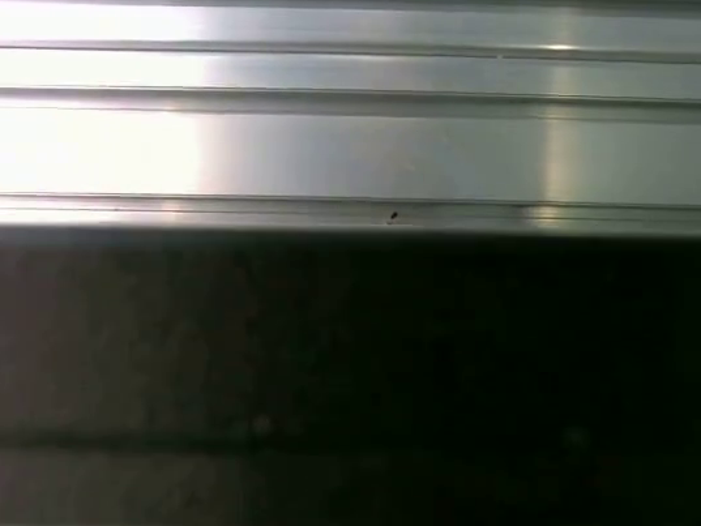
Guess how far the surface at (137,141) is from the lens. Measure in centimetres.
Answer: Approx. 20.1 centimetres.
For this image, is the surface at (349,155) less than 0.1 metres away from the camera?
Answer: No.
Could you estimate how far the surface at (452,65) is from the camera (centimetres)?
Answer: Approx. 19.3 centimetres.
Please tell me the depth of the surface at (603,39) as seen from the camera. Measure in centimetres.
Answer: Approx. 18.9 centimetres.
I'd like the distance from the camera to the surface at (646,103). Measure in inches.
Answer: Approx. 7.5 inches.
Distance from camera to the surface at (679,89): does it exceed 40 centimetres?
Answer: No.
